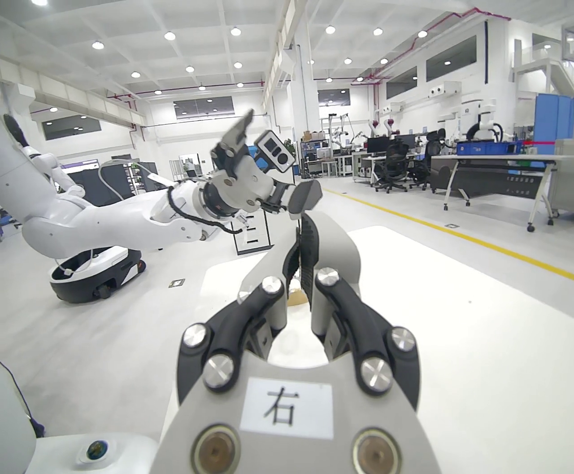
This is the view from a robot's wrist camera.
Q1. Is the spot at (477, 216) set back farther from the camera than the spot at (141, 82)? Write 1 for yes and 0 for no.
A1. 0

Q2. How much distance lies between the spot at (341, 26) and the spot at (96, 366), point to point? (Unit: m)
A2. 5.76m

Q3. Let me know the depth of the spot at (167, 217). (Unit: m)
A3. 0.35m

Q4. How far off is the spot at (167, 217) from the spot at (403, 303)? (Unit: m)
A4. 0.43m

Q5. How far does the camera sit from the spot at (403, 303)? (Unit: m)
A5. 0.38m

